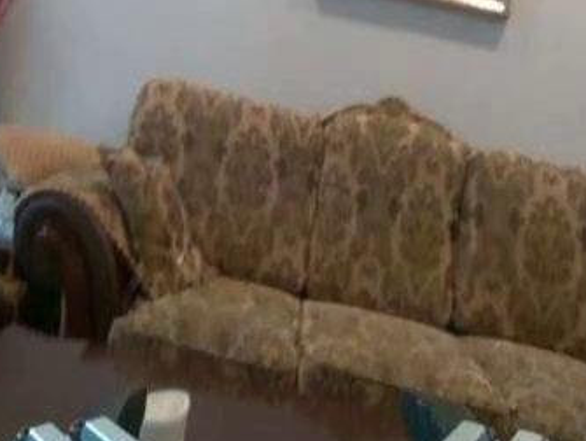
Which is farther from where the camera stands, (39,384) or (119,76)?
(119,76)

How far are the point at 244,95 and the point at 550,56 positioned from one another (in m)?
1.235

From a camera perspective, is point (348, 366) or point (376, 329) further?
point (376, 329)

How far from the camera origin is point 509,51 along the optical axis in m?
2.343

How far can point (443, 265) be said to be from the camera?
2.075 metres

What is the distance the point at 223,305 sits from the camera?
5.443 ft

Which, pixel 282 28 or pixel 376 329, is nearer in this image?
pixel 376 329

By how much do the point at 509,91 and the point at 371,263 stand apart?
2.737 ft

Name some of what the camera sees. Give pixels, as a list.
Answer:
- cup (156, 417)

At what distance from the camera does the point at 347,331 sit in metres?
1.682

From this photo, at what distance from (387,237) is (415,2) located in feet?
2.540

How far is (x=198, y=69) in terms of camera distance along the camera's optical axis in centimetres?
236.5

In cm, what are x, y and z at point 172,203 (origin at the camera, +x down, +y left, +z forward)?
(-4.3, 39.0, 180.3)

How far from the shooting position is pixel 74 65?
7.784 feet

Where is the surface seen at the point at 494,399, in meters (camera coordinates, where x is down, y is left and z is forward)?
(0.346, -0.517, 1.507)

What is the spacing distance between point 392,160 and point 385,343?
25.00 inches

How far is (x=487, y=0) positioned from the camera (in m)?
2.315

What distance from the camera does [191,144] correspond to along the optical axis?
208.0 centimetres
